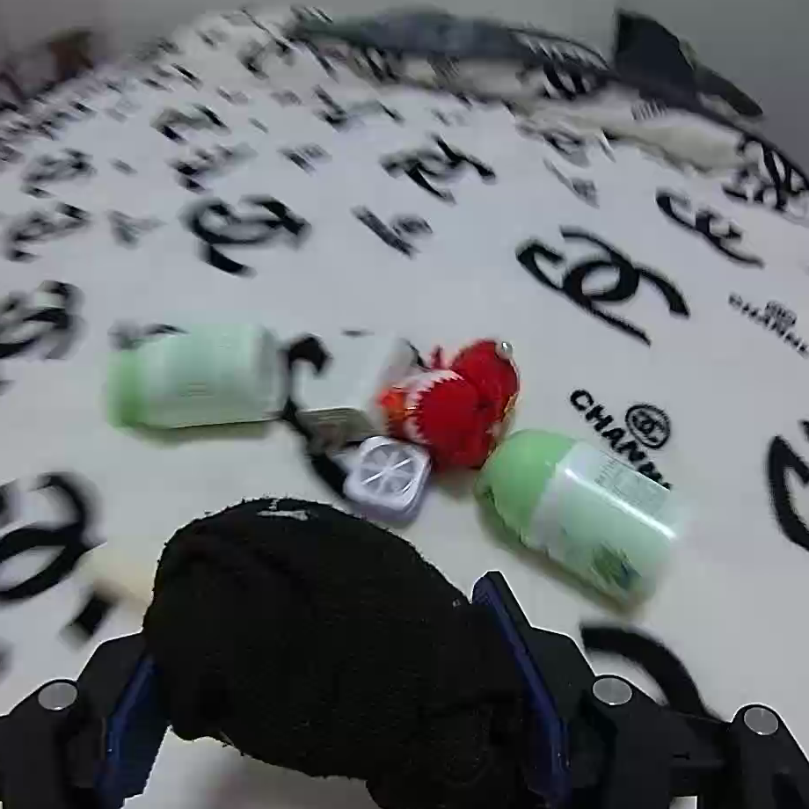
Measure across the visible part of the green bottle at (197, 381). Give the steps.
Actual size ≈ 4.8 cm
Edge pixels: (193, 327), (201, 428)
Apparent size = √((201 - 193)² + (428 - 327)²) = 101 px
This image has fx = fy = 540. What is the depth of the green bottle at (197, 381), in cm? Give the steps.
Depth = focal length × actual size / apparent size = 540 × 4.8 / 101 = 25.7 cm
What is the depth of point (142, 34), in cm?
143.6
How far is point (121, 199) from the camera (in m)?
0.47
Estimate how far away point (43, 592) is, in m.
0.21
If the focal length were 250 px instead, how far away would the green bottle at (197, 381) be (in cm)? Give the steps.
Depth = focal length × actual size / apparent size = 250 × 4.8 / 101 = 11.9 cm
